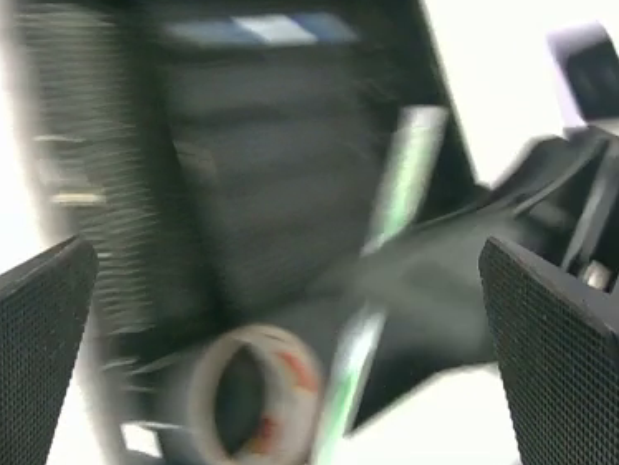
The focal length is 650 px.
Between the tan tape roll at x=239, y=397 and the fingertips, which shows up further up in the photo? The fingertips.
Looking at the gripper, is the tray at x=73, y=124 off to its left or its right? Left.
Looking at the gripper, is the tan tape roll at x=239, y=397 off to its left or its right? Left.
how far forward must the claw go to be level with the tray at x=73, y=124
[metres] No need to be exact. 0.20m.
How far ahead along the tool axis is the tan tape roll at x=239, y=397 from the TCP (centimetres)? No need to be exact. 7cm.
